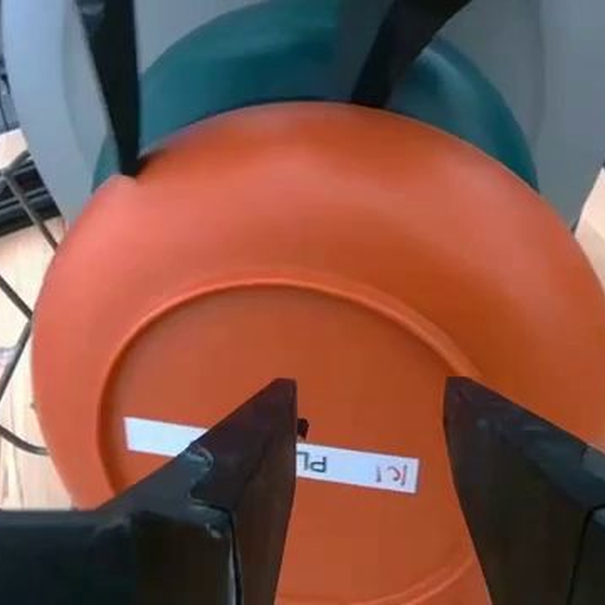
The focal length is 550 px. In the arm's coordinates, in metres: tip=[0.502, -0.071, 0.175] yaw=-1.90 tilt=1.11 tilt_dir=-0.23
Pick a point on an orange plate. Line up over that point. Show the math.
Orange plate: pixel (325, 320)
Going straight down, the gripper lands at: (413, 530)
Offset right in the image ≈ -0.014 m
Offset up in the image ≈ 0.031 m
Image right, in the arm's axes = (cos(yaw), sin(yaw)) = (cos(-1.90), sin(-1.90)) = (-0.323, -0.946)
Image up, in the arm's axes = (-sin(yaw), cos(yaw)) = (0.946, -0.323)
Move = offset right × image right + offset up × image up = -0.014 × (-0.323, -0.946) + 0.031 × (0.946, -0.323) = (0.034, 0.003) m
New position = tip + move = (0.502, -0.071) + (0.034, 0.003) = (0.536, -0.068) m
Length of the move = √(0.034² + 0.003²) = 0.034 m
Lined up before the move (within 0.02 m)? 0.034 ≥ 0.02, so no
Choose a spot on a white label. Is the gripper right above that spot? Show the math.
White label: pixel (358, 468)
Going straight down, the gripper lands at: (413, 530)
Offset right in the image ≈ -0.012 m
Offset up in the image ≈ 0.012 m
Image right, in the arm's axes = (cos(yaw), sin(yaw)) = (cos(-1.90), sin(-1.90)) = (-0.323, -0.946)
Image up, in the arm's axes = (-sin(yaw), cos(yaw)) = (0.946, -0.323)
Move = offset right × image right + offset up × image up = -0.012 × (-0.323, -0.946) + 0.012 × (0.946, -0.323) = (0.015, 0.007) m
New position = tip + move = (0.502, -0.071) + (0.015, 0.007) = (0.517, -0.064) m
Length of the move = √(0.015² + 0.007²) = 0.017 m
Lined up (within 0.02 m)? 0.017 < 0.02, so yes
